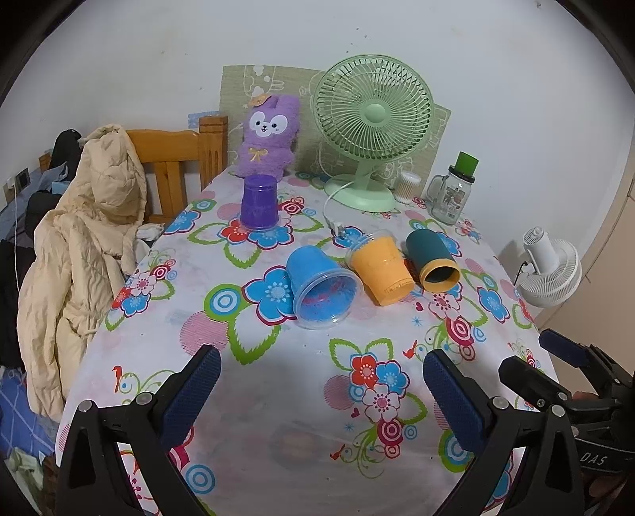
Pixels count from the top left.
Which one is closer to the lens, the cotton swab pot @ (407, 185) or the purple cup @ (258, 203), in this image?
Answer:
the purple cup
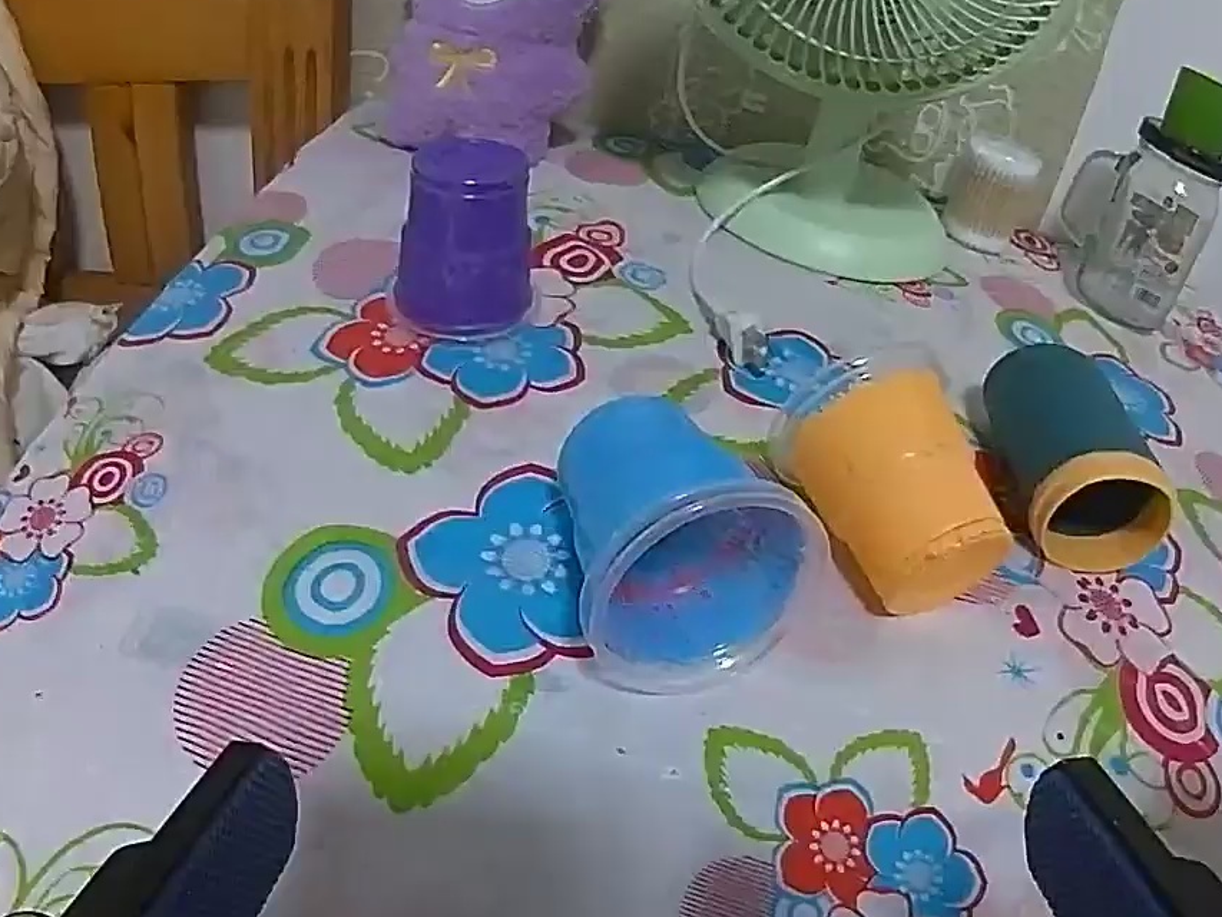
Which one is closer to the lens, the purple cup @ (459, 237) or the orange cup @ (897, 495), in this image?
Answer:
the orange cup
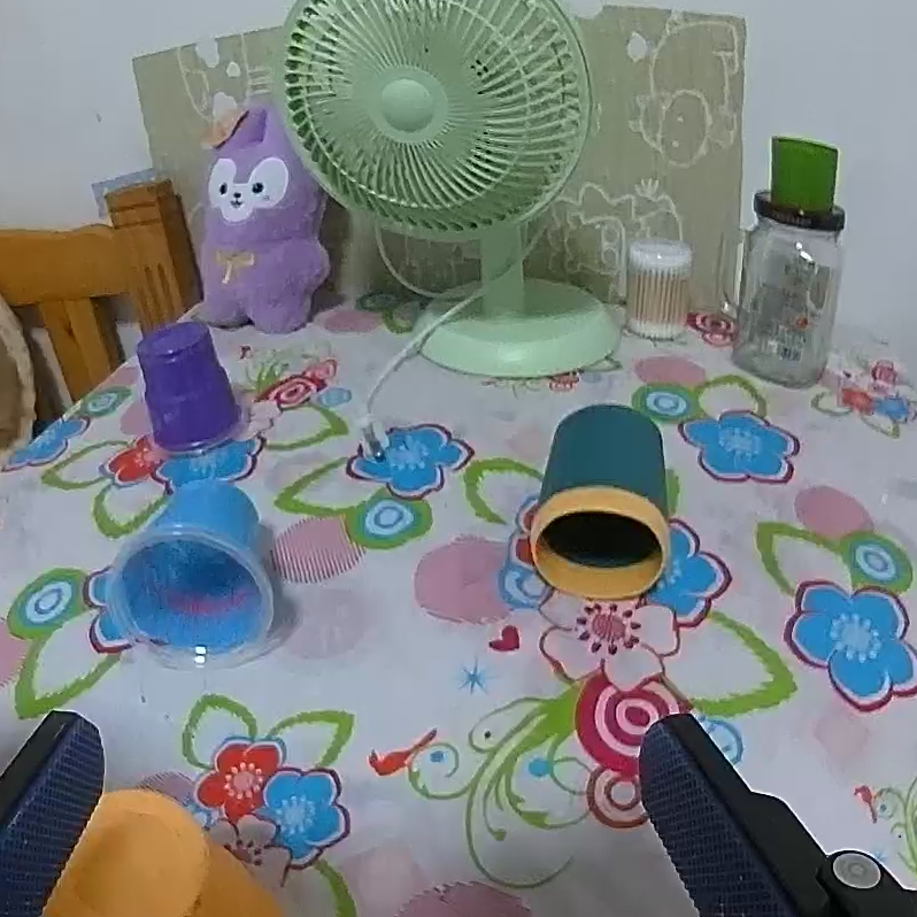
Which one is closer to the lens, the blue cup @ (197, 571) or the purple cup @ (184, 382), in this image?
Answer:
the blue cup
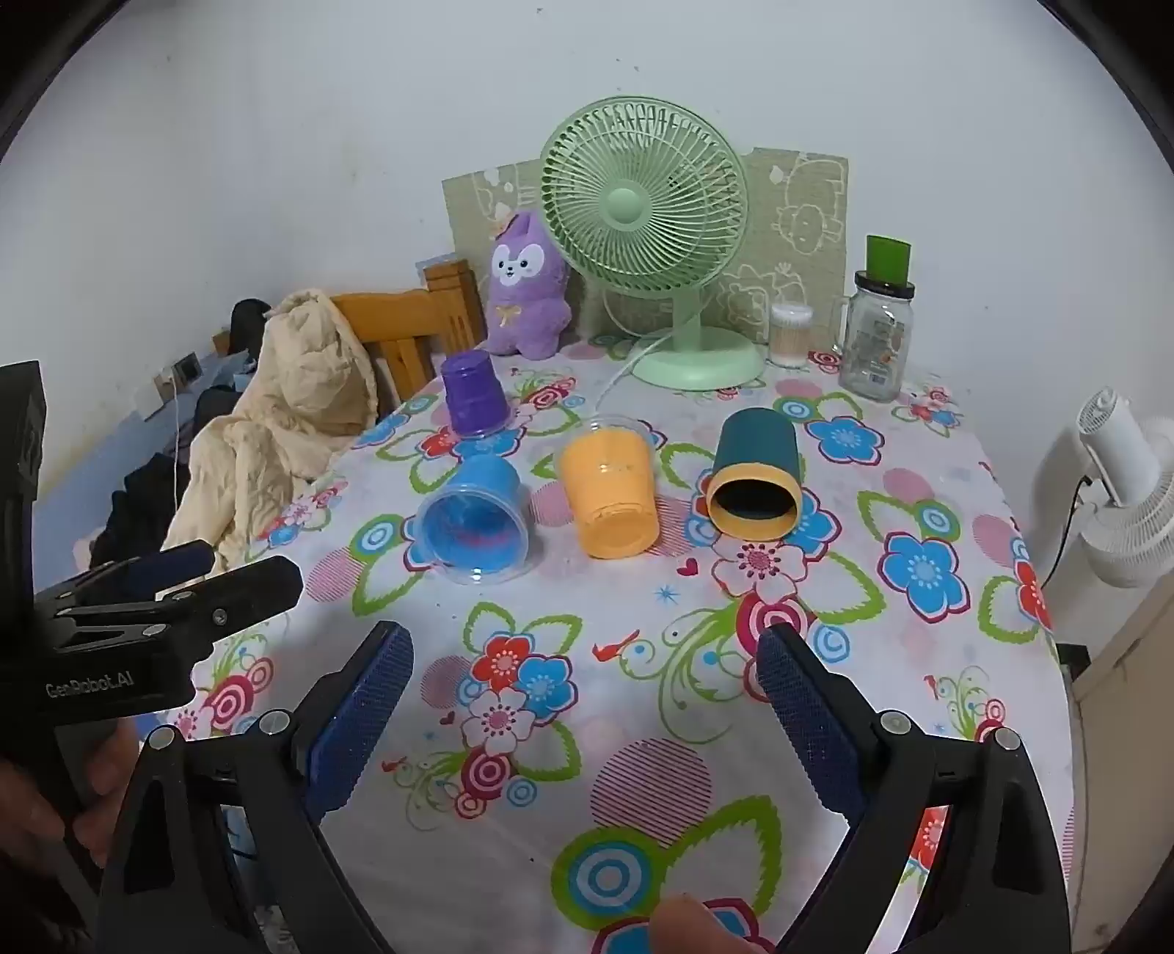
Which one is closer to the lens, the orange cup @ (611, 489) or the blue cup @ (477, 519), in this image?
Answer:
the orange cup
